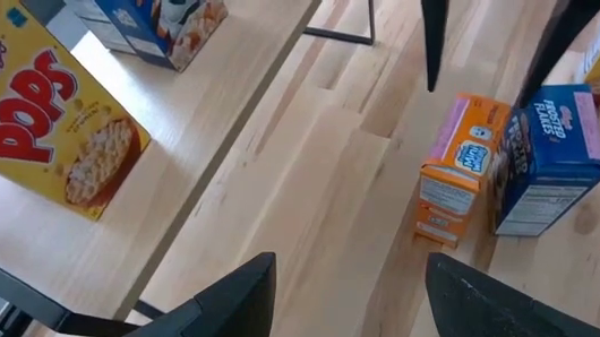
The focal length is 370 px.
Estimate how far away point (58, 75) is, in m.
0.195
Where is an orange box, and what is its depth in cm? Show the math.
Position in the image: (454, 169)
Edges: (429, 155), (486, 178)
Apparent size = √((486 - 429)² + (178 - 155)²) = 61 px
True size ≈ 3.9 cm
Distance = focal length · true size / apparent size = 370 · 3.9 / 61 = 23.7 cm
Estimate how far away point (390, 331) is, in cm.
32.1
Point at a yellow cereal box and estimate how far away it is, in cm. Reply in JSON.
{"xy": [46, 129], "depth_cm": 19.7}
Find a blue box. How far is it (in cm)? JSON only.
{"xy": [550, 160], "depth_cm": 23.1}
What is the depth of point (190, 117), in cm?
26.8
